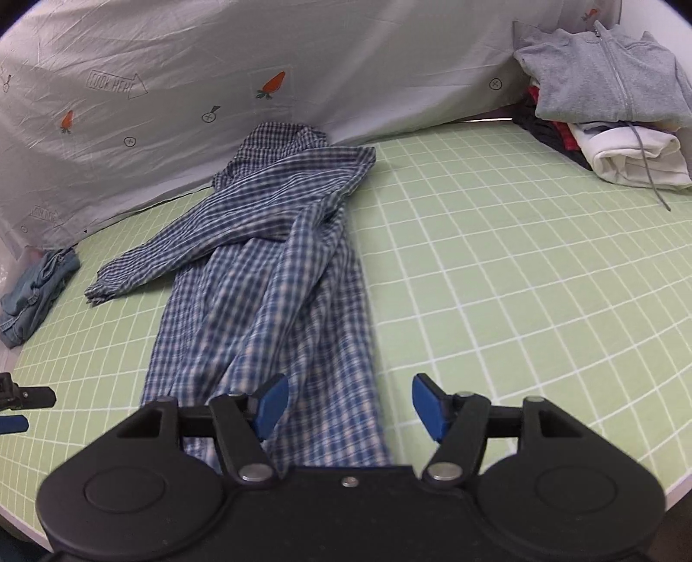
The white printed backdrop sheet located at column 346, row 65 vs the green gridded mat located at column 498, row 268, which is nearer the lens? the green gridded mat
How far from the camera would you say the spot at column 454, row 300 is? approx. 27.9 cm
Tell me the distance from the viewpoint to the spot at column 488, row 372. approx. 22.7 cm
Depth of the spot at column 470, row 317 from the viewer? approx. 26.3 cm
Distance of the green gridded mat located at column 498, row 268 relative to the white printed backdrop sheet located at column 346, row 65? approx. 43.6 cm
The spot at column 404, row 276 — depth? approx. 31.0 cm
